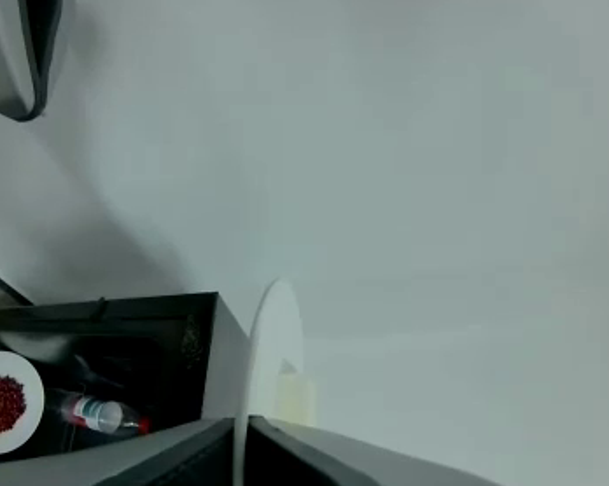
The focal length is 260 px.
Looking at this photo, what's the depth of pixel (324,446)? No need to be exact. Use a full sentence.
From the lens, pixel (324,446) is about 7 centimeters away.
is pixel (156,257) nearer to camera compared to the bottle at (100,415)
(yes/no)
No
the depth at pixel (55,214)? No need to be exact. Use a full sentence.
The image puts pixel (55,214) at a depth of 41 centimeters.
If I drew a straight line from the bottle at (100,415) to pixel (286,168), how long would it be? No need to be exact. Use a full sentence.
The 3D distance between the bottle at (100,415) and pixel (286,168) comes to 55 centimeters.
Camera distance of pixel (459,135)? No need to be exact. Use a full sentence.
The z-distance from the camera to pixel (459,135) is 41 centimeters.
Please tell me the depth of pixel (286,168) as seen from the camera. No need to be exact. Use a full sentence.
Looking through the camera, pixel (286,168) is about 43 centimeters away.
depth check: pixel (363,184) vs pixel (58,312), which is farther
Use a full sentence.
When pixel (363,184) and pixel (58,312) are compared by camera distance, the farther is pixel (363,184).
